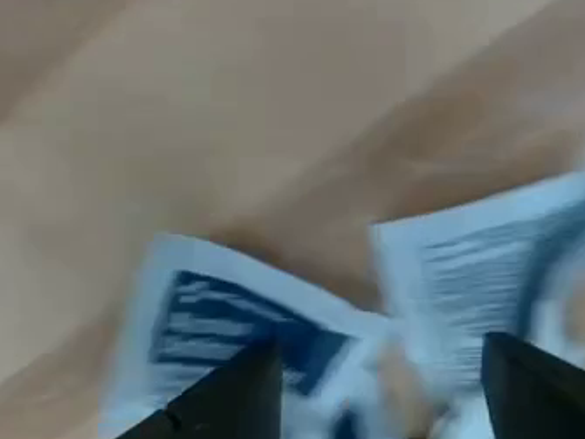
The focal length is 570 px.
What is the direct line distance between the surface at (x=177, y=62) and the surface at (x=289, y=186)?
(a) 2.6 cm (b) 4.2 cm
(a) 2.6 cm
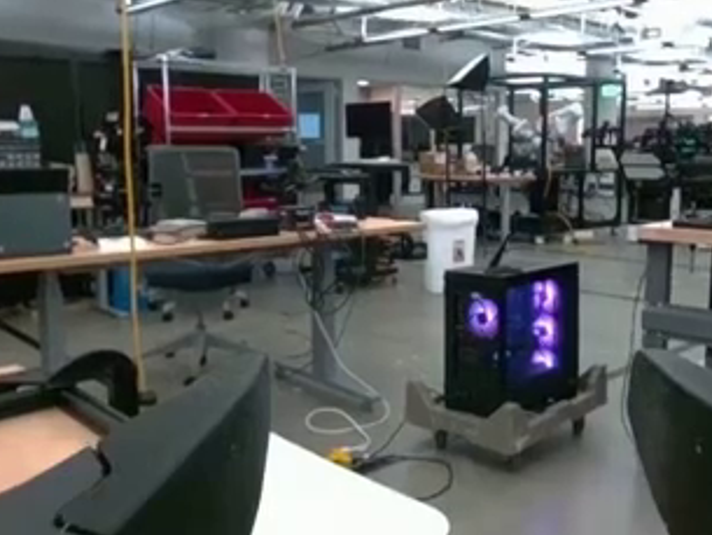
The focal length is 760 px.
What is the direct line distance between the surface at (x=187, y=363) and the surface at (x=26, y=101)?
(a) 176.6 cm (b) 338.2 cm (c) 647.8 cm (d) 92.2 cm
(a) 176.6 cm
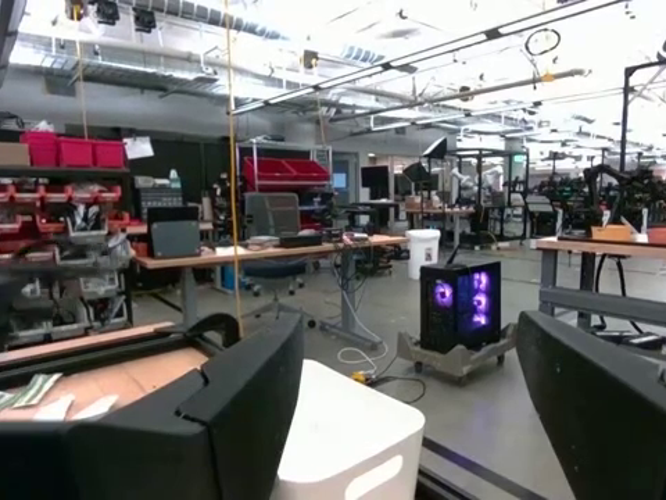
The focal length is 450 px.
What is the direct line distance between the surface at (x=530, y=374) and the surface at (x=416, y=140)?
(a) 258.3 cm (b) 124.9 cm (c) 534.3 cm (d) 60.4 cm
(c) 534.3 cm
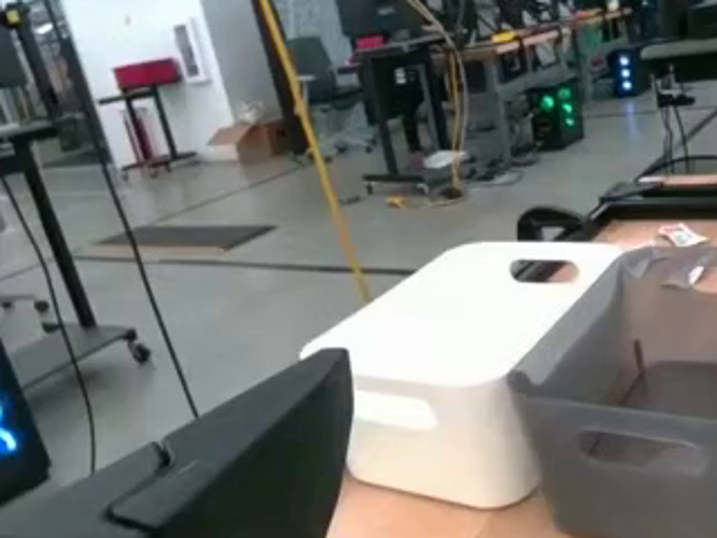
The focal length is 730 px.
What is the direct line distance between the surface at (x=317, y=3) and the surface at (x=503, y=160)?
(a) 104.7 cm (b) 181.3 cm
(b) 181.3 cm
